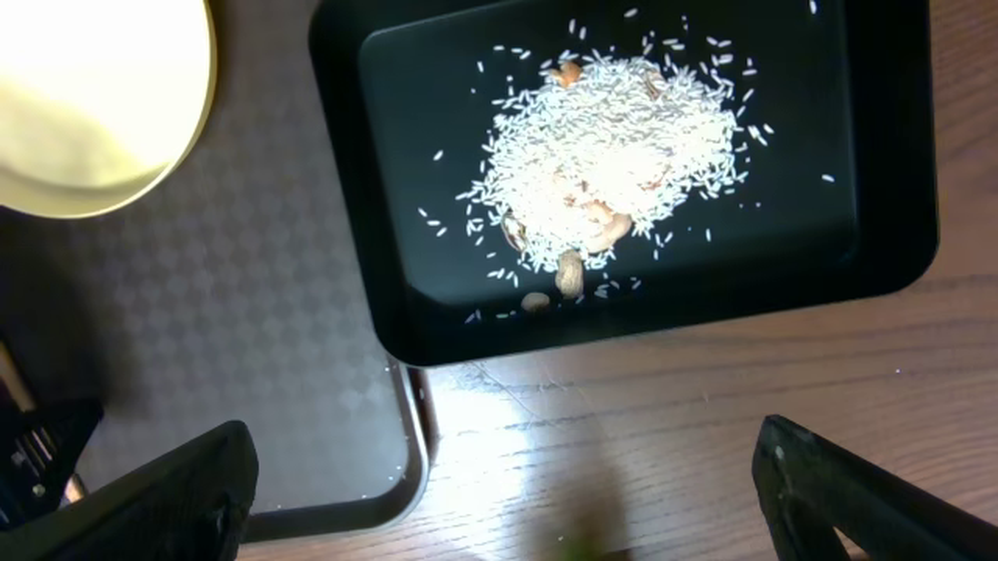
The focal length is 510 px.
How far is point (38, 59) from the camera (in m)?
0.282
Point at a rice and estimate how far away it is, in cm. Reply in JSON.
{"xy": [616, 148], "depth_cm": 26.7}
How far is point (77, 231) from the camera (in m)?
0.301
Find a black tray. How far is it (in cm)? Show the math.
Pixel: (881, 187)
Opposite edges: (341, 185), (933, 161)
Size in pixels = sqrt((933 - 341)^2 + (185 - 161)^2) = 592 px
True size: about 28.3 cm
Depth = focal length * true size / size in pixels = 510 * 28.3 / 592 = 24.4 cm
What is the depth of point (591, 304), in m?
0.284
